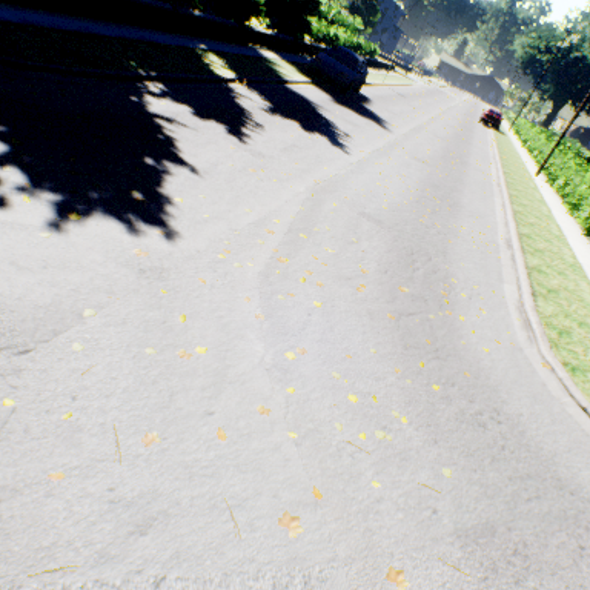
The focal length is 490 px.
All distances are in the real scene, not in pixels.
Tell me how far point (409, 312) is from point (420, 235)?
3.31 m

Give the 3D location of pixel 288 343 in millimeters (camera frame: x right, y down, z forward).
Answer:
(-48, 446, 4916)

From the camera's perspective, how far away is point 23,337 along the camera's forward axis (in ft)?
12.4

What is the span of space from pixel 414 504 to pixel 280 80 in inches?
616

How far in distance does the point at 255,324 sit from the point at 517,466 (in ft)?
9.45

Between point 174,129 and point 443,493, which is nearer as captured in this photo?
point 443,493

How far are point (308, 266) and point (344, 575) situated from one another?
3.78m

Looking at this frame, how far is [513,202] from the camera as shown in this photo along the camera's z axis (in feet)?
52.9

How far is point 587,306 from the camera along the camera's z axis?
9.70m

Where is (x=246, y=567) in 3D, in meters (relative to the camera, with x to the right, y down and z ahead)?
(-0.26, 1.56, 3.08)

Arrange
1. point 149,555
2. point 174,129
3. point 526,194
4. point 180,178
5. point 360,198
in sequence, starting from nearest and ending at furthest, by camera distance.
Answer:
point 149,555, point 180,178, point 174,129, point 360,198, point 526,194

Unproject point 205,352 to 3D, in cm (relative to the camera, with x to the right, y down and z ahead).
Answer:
(-75, 46, 436)

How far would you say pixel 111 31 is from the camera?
12120 millimetres

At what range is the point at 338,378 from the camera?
188 inches

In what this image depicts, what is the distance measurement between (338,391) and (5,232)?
331cm

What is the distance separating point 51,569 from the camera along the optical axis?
2.73 metres

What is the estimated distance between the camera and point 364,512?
3.68 meters

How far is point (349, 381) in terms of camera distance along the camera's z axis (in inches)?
189

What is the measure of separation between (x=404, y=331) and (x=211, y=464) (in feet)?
10.6

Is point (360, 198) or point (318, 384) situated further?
point (360, 198)

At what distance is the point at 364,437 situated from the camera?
4.28 metres

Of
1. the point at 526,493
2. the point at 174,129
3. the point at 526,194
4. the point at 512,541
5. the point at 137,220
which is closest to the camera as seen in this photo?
the point at 512,541

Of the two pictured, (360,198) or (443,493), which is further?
(360,198)
